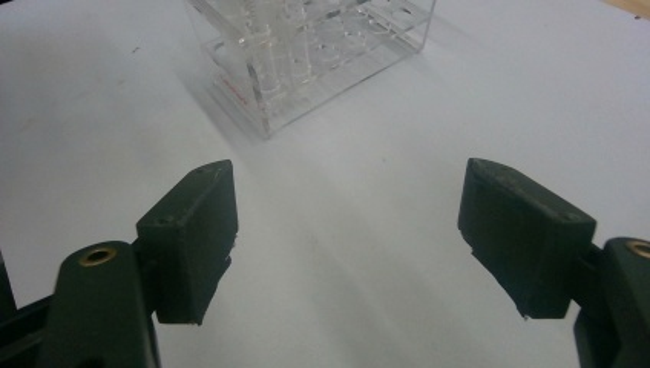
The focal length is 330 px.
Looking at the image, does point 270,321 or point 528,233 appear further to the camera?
point 270,321

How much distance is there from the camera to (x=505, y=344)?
0.16 m

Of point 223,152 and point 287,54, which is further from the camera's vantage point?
point 223,152

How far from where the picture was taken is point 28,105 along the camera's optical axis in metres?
0.25

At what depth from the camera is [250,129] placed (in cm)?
23.2

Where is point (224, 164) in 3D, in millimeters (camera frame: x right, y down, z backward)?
(-29, -6, -97)

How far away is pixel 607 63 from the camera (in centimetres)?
26.3

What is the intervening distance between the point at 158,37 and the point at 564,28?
0.36m

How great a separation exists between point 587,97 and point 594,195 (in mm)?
89

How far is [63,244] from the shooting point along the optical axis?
188 mm

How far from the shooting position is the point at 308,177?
0.21 metres

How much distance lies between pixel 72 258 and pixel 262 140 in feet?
0.55

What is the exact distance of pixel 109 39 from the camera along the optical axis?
292mm

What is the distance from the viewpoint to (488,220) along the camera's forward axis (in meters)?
0.09

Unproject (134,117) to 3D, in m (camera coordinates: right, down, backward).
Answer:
(-0.138, -0.048, -0.241)

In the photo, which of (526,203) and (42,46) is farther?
(42,46)

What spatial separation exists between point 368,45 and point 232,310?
7.67 inches

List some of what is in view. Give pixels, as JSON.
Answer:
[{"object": "clear rack", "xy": [307, 63]}]
